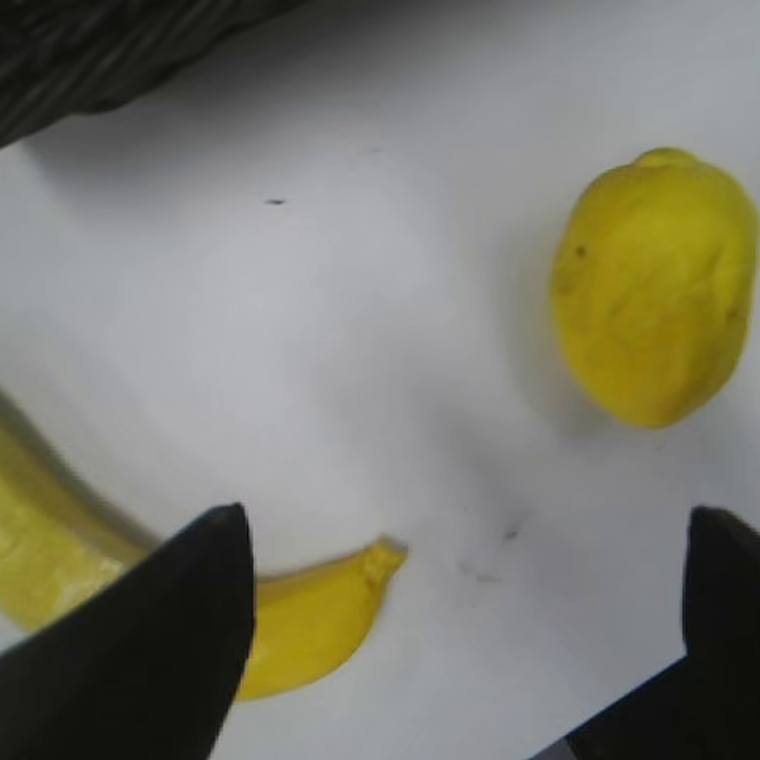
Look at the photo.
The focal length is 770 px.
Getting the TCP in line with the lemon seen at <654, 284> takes 5cm right and 2cm up.
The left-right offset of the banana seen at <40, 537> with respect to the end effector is 13cm left.
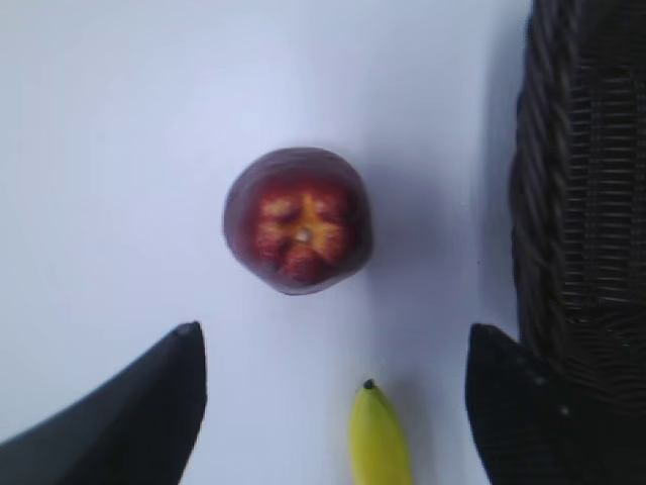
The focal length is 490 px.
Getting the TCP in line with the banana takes 2cm right and 11cm down.
